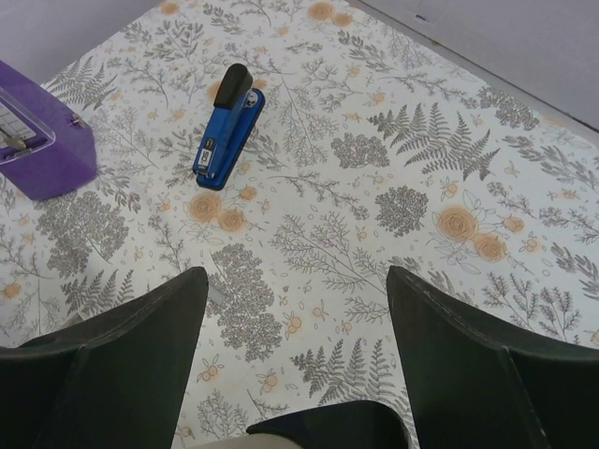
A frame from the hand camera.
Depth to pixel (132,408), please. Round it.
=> About 0.08 m.
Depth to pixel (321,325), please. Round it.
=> About 0.37 m.
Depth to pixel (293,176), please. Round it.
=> About 0.44 m.
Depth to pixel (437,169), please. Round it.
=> About 0.42 m.
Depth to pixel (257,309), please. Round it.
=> About 0.38 m.
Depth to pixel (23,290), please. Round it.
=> About 0.43 m.
